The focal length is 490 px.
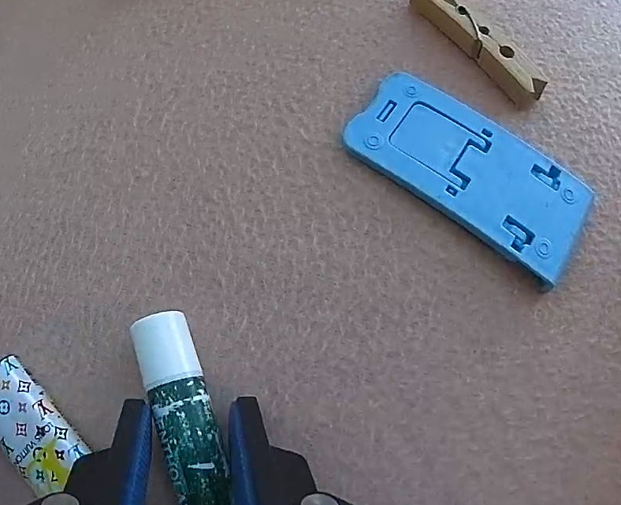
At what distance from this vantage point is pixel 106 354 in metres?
0.130

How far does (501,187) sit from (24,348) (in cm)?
15.5

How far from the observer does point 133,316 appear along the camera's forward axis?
134 mm

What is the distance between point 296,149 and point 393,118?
32 millimetres

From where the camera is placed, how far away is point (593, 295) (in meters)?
0.133

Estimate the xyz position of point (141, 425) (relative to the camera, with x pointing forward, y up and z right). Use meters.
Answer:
(0.099, -0.039, -0.037)

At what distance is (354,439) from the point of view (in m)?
0.122

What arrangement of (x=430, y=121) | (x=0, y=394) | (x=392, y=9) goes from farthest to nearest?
(x=392, y=9)
(x=430, y=121)
(x=0, y=394)

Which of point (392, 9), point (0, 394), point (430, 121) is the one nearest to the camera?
point (0, 394)

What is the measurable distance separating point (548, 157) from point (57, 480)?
0.180 meters

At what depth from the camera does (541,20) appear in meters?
0.169

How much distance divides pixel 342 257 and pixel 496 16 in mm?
121

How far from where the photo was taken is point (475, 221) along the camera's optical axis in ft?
0.441

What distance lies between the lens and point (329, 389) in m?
0.127

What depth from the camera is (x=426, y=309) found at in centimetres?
13.3

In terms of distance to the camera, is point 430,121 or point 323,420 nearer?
point 323,420

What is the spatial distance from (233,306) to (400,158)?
66 millimetres

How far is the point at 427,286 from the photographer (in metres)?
0.135

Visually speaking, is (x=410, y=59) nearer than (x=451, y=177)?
No

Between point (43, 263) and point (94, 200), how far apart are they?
2.7cm

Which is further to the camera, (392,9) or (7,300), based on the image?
(392,9)

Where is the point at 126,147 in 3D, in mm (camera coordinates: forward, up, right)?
(153, 36, -61)

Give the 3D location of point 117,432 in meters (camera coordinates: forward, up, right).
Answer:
(0.095, -0.040, -0.041)
